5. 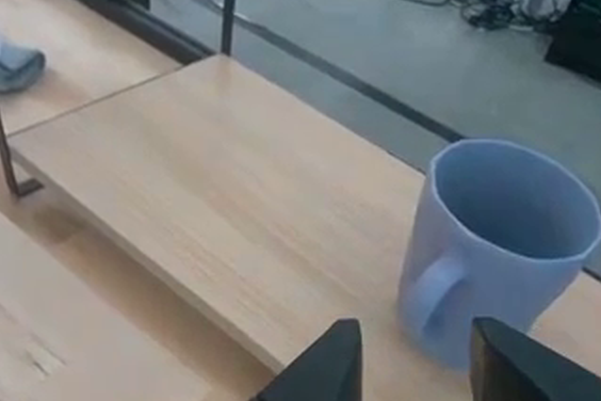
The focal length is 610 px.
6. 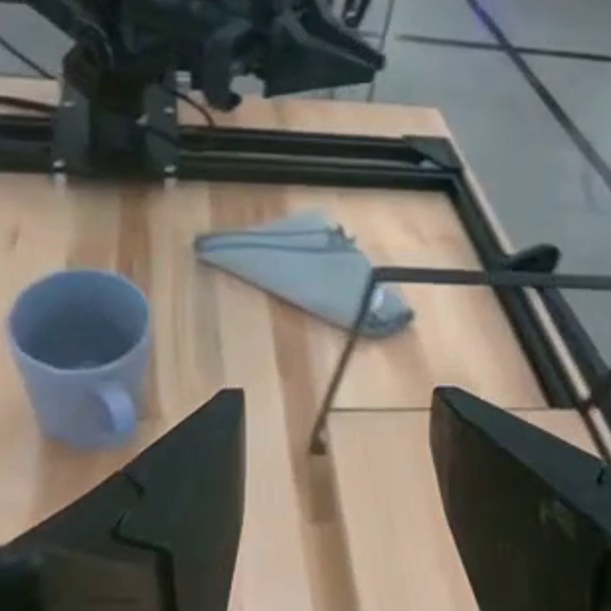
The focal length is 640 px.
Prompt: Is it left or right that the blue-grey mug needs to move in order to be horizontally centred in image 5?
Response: left

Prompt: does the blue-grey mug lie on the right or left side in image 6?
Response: left

